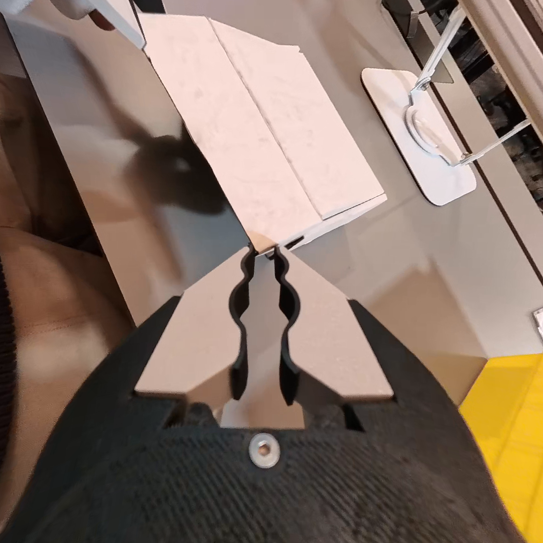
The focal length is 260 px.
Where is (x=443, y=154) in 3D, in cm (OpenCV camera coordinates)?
(26.1, -17.7, 40.3)

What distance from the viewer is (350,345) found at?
0.077m

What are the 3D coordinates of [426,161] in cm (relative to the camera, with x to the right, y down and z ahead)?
(22.4, -16.0, 38.3)

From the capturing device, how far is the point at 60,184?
25.6cm

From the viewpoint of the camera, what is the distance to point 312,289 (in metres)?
0.099

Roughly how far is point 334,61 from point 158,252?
0.362 meters

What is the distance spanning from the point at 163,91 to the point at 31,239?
0.169 meters

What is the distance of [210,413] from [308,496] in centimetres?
2.5

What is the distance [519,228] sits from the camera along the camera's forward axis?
1.558 ft

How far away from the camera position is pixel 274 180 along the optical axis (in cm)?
15.2

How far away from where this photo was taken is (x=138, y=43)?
13.5 centimetres

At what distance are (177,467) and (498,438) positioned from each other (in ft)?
0.919

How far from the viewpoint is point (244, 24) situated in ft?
0.954

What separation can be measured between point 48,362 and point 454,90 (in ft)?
2.476

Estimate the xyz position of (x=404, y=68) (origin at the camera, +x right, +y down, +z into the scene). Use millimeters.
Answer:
(225, -345, 447)

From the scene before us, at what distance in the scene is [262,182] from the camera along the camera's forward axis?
0.148 metres

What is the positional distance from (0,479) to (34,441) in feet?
0.077

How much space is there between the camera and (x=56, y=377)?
0.634ft
